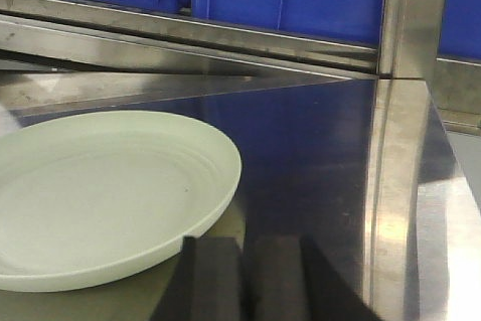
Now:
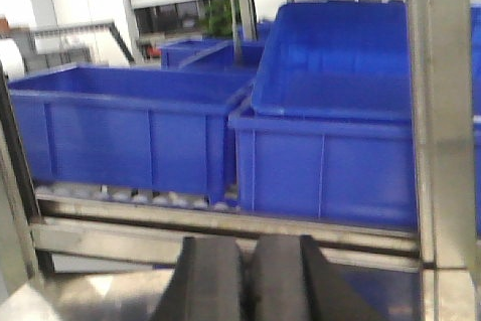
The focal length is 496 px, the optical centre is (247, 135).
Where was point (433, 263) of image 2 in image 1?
[390, 73]
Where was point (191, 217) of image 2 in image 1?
[138, 21]
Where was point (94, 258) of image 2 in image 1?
[29, 55]
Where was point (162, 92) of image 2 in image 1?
out of view
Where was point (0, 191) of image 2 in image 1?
out of view
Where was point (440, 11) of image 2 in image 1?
out of view
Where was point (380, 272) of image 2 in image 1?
[336, 80]
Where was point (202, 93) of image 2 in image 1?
out of view
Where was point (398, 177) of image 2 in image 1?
out of view
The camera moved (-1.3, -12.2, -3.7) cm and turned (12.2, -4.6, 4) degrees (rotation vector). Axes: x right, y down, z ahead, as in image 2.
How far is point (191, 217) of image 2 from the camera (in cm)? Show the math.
In image 1: (138, 21)
Lens distortion: small
With the camera's turn undone = (138, 21) rotated by (-12.2, 4.6, -4) degrees = (178, 136)
Parallax in y = 136 - 217 = -81 px
Pixels from centre = 136 - 135 = 1 px
Depth = (focal length × move down - pixels from centre × move ahead) / parallax = (496 × (-12.2) - 1 × (-3.7)) / (-81) = (-6051.2 - (-3.7)) / (-81) = -6047.5 / (-81) = 74.7 cm
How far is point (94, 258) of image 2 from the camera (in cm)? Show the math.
In image 1: (29, 55)
Lens distortion: small
With the camera's turn undone = (29, 55) rotated by (-12.2, 4.6, -4) degrees = (75, 176)
Parallax in y = 176 - 258 = -82 px
Pixels from centre = 176 - 135 = 41 px
Depth = (focal length × move down - pixels from centre × move ahead) / parallax = (496 × (-12.2) - 41 × (-3.7)) / (-82) = (-6051.2 - (-151.7)) / (-82) = -5899.5 / (-82) = 71.9 cm
